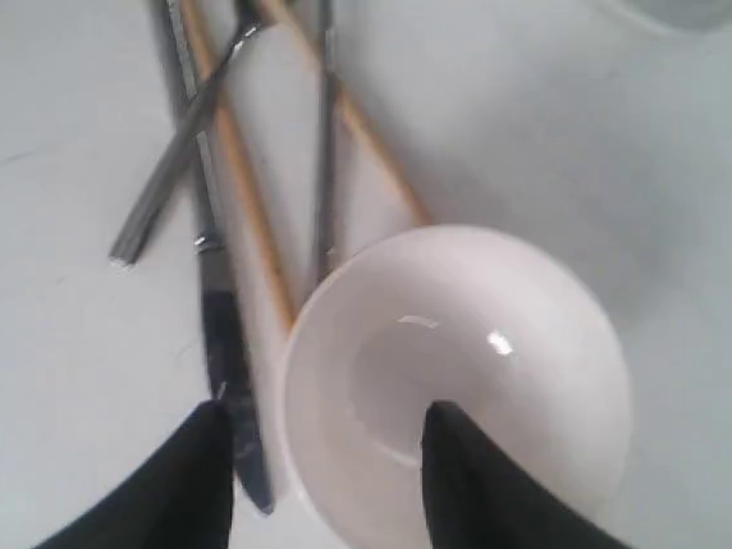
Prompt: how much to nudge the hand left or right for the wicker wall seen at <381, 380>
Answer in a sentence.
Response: I can't spot any wicker wall.

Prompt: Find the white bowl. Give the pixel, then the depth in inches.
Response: <463, 385>, 9.1 inches

